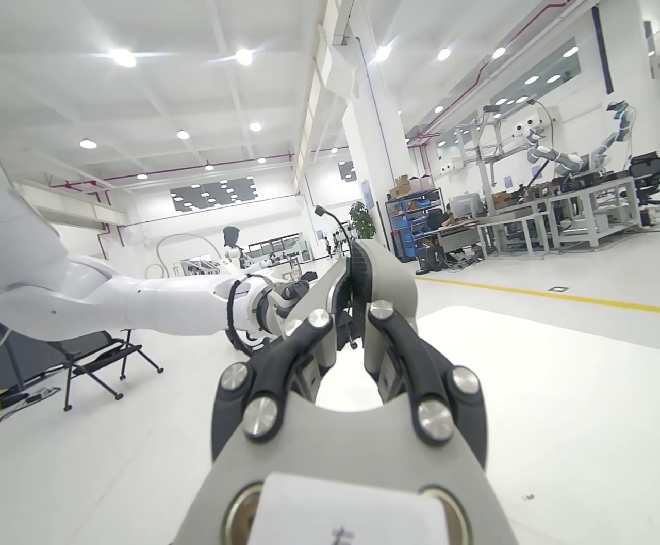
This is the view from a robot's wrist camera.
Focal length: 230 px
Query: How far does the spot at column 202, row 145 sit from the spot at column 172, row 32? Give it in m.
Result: around 2.72 m
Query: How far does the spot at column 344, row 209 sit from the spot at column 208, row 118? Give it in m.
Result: around 3.89 m
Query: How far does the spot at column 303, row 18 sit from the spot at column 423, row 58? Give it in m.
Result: around 2.46 m
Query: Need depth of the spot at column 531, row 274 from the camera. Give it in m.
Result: around 2.66 m
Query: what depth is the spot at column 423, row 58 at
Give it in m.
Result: around 4.73 m
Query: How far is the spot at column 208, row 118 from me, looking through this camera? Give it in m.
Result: around 5.18 m
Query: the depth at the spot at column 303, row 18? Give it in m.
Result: around 3.83 m
